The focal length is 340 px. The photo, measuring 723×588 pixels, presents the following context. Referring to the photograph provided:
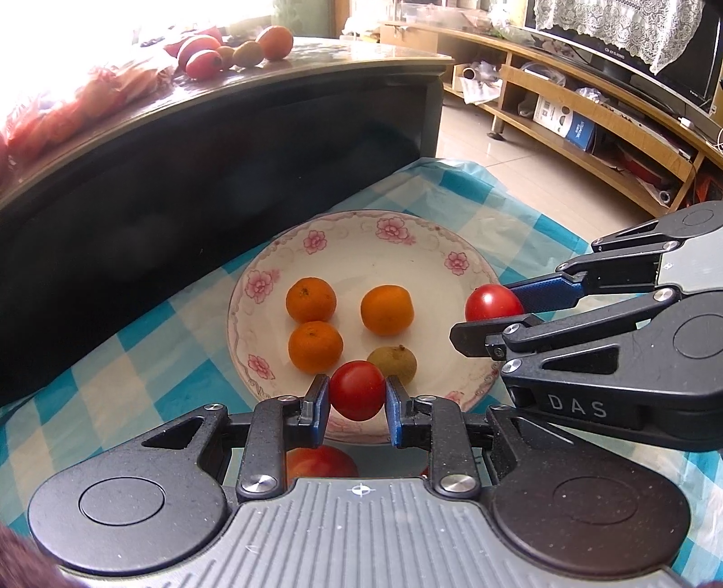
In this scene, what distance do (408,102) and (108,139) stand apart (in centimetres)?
26.5

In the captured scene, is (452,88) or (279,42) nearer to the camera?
(279,42)

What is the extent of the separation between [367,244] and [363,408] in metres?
0.155

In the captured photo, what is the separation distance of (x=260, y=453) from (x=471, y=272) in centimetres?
19.5

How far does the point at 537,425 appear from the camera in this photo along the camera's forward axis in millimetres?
83

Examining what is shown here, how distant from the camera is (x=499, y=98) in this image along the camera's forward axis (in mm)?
953

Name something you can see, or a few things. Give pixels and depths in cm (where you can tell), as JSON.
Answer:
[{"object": "television", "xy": [603, 49]}, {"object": "red tomato", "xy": [357, 396], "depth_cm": 13.5}, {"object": "plate", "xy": [362, 235], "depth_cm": 26.1}]

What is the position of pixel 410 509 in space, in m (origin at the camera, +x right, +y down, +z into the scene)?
(0.009, 0.038, 0.054)

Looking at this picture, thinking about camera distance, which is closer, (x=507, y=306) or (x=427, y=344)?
(x=507, y=306)

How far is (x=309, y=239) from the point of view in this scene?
25.3 centimetres

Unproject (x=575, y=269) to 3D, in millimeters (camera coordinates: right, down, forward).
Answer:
(99, -17, 133)

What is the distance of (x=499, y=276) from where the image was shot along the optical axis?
25.8 cm

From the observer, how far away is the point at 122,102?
0.604ft

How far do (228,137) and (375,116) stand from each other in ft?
0.453

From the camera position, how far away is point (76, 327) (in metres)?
0.199

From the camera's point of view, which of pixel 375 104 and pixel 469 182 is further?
pixel 469 182

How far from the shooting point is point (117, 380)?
0.200 m

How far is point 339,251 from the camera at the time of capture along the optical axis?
259 millimetres
